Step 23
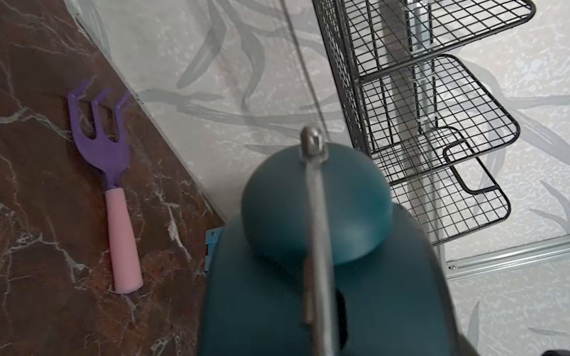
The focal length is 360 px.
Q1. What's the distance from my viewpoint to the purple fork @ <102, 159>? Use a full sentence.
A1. Relative to the camera, the purple fork @ <102, 159> sits at a depth of 415 millimeters.

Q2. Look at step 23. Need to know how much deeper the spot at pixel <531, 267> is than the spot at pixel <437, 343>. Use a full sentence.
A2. The additional distance from the camera to the spot at pixel <531, 267>, beyond the spot at pixel <437, 343>, is 712 millimeters.

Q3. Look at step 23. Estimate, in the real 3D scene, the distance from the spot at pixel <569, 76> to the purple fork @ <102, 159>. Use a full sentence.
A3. The distance separating the spot at pixel <569, 76> and the purple fork @ <102, 159> is roughly 661 millimeters.

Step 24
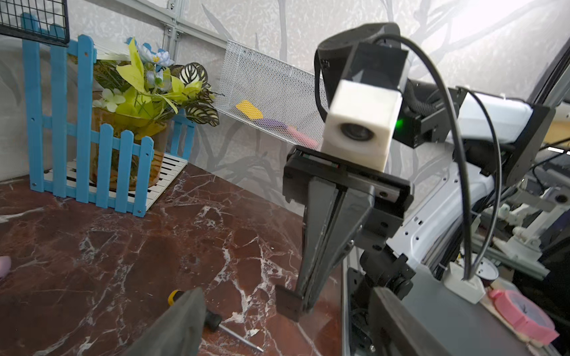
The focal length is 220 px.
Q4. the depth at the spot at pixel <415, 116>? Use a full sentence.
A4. The spot at pixel <415, 116> lies at roughly 225 millimeters from the camera.

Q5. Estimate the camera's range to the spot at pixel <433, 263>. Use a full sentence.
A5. The camera's distance to the spot at pixel <433, 263> comes out to 691 millimeters.

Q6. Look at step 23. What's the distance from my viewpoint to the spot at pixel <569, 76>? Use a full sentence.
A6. From where the picture was taken, the spot at pixel <569, 76> is about 502 millimeters away.

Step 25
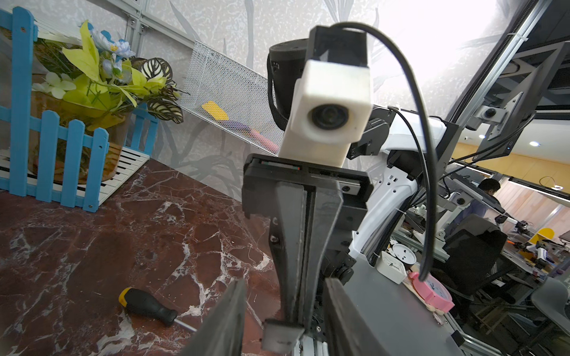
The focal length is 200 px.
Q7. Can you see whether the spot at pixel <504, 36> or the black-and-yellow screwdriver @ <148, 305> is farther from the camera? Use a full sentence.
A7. Between the spot at pixel <504, 36> and the black-and-yellow screwdriver @ <148, 305>, the object deeper in the scene is the spot at pixel <504, 36>.

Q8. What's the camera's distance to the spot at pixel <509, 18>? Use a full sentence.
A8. The estimated depth of the spot at pixel <509, 18> from the camera is 560 millimeters.

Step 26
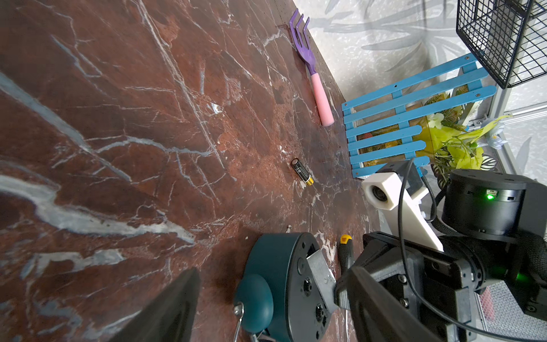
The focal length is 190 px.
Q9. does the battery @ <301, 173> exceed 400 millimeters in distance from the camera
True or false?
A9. false

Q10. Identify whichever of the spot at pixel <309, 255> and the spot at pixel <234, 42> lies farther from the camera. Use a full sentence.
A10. Measured from the camera, the farther of the spot at pixel <309, 255> and the spot at pixel <234, 42> is the spot at pixel <234, 42>.

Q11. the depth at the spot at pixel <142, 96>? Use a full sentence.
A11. From the viewpoint of this photo, the spot at pixel <142, 96> is 138 millimeters away.

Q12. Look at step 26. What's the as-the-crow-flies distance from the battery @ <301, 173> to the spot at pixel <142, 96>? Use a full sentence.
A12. The real-world distance between the battery @ <301, 173> and the spot at pixel <142, 96> is approximately 209 millimeters.

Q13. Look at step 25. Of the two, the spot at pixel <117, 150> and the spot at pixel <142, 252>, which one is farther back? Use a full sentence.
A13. Depth comparison of the spot at pixel <117, 150> and the spot at pixel <142, 252>: the farther is the spot at pixel <117, 150>.

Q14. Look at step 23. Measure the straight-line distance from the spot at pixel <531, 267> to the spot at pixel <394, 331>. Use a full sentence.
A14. As the crow flies, the spot at pixel <531, 267> to the spot at pixel <394, 331> is 917 millimeters.

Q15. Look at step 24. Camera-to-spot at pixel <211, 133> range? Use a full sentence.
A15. The spot at pixel <211, 133> lies at roughly 797 millimeters from the camera.

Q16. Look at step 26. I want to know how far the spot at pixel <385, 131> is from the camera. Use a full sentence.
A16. The camera's distance to the spot at pixel <385, 131> comes out to 521 millimeters.

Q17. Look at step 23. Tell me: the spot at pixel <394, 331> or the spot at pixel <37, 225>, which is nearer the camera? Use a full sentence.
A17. Of the spot at pixel <394, 331> and the spot at pixel <37, 225>, nearest the camera position is the spot at pixel <394, 331>.

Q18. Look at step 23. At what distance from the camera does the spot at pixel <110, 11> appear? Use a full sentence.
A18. Measured from the camera, the spot at pixel <110, 11> is 467 millimeters away.

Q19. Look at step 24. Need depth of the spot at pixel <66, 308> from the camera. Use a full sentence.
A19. The distance from the camera to the spot at pixel <66, 308> is 302 millimeters.

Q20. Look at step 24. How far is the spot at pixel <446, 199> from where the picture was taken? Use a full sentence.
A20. From the lens, the spot at pixel <446, 199> is about 396 millimeters away.

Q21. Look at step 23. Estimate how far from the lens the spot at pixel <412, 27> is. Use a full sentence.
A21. The camera's distance to the spot at pixel <412, 27> comes out to 420 millimeters.

